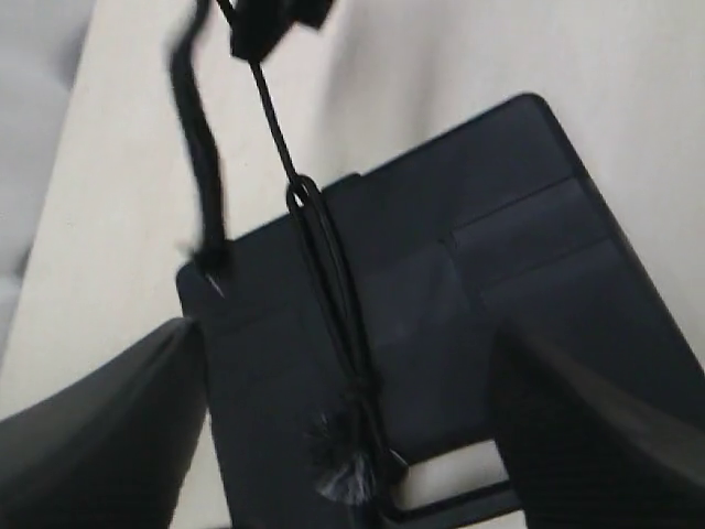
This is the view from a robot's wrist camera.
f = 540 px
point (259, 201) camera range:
0.448 m
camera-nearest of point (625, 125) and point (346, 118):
Point (625, 125)
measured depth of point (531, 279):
0.301 m
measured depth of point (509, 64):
0.386 m
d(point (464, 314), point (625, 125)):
0.162 m
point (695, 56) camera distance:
0.338 m
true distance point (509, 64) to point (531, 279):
0.169 m
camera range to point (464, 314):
0.312 m
